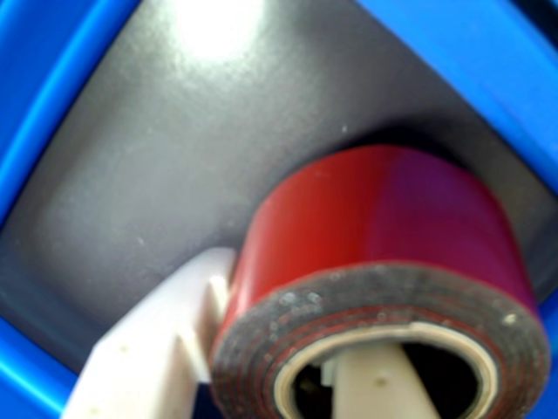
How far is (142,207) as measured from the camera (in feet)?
0.426

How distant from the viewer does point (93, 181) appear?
0.127m

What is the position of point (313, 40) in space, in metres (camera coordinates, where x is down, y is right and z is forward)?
(-0.079, 0.019, 0.100)

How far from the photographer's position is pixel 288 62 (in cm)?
10.3

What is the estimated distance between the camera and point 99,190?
5.06 inches

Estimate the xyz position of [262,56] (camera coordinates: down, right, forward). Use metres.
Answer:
(-0.074, -0.005, 0.103)

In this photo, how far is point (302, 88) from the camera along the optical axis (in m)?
0.106

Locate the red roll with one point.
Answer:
(384, 218)

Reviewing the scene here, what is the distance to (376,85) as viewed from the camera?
104 mm

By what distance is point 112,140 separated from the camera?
119 mm

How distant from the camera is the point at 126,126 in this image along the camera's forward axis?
11.7 cm
